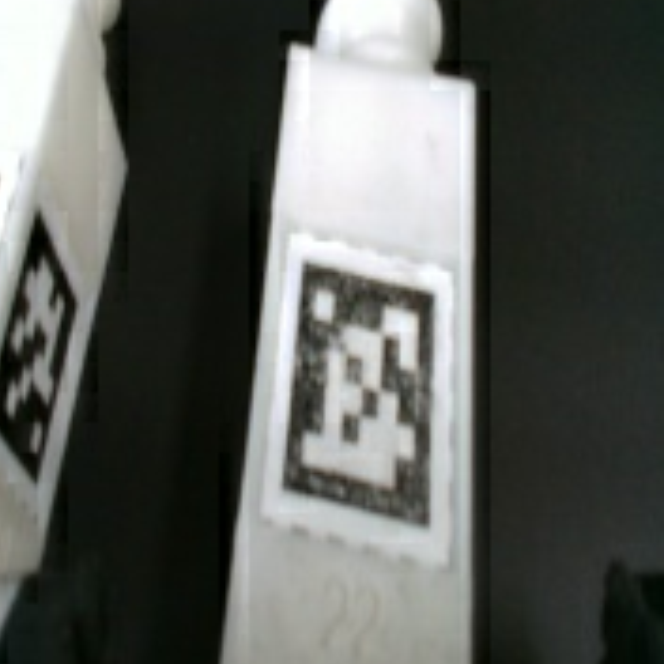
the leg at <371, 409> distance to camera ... 7.9 centimetres
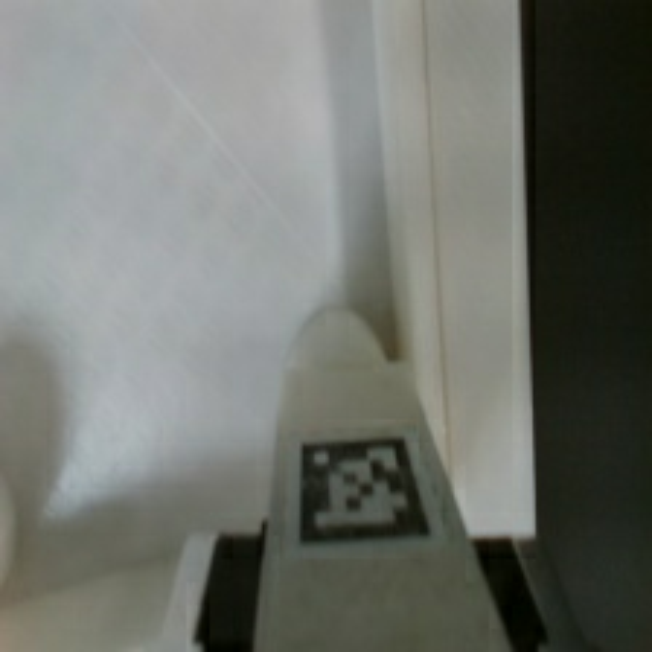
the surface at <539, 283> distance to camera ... 13.5 centimetres
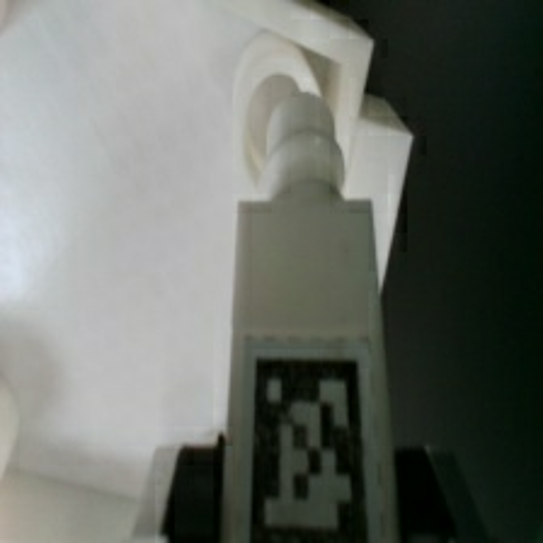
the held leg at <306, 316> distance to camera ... 7.5 centimetres
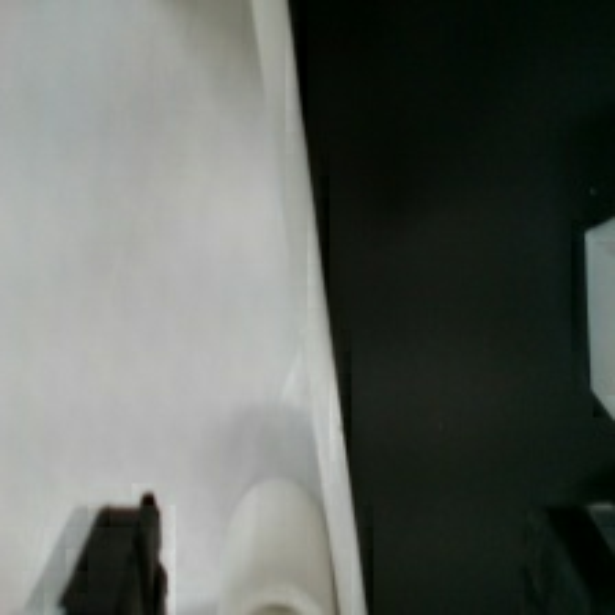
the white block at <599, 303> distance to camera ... 12.5 centimetres
